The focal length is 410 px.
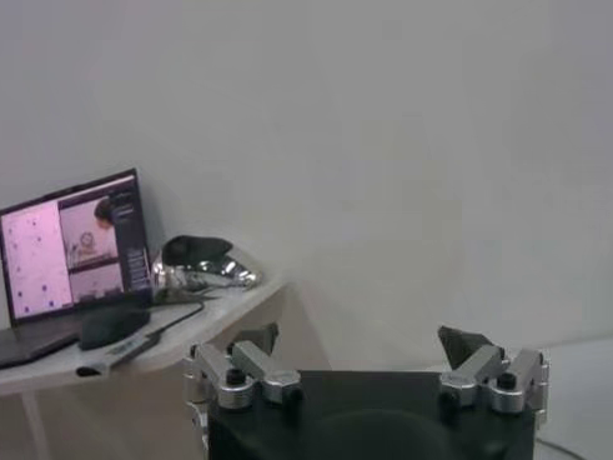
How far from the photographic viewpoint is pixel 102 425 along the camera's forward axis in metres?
0.92

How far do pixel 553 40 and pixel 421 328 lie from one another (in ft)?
1.63

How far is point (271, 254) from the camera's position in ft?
2.54

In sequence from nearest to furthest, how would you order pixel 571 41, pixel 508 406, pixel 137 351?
1. pixel 508 406
2. pixel 137 351
3. pixel 571 41

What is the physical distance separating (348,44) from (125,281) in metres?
0.61

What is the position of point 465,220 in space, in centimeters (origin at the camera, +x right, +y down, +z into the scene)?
(26.0, -1.5, 65.4)

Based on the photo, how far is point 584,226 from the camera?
23.41 inches

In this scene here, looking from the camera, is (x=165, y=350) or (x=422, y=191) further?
(x=422, y=191)

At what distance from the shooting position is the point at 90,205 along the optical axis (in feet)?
2.91

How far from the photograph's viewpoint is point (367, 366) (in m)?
0.72

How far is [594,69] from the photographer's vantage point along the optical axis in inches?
22.68

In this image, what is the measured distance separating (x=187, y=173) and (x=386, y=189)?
0.39 meters

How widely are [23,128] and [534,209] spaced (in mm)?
1058

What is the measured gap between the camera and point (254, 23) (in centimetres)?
75.7

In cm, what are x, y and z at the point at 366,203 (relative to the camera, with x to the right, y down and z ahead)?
(10.5, -4.6, 70.8)

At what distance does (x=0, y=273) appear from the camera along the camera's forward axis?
40.22 inches

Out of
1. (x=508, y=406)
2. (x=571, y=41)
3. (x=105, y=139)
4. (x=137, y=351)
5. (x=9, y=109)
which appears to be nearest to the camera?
(x=508, y=406)

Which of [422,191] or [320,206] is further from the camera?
[320,206]

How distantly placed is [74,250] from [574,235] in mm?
941

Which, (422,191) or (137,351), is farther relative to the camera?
(422,191)

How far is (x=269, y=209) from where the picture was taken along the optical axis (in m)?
0.77

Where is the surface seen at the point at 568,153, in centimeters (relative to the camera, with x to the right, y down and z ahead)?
(40.1, -11.7, 59.6)

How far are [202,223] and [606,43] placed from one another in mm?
736
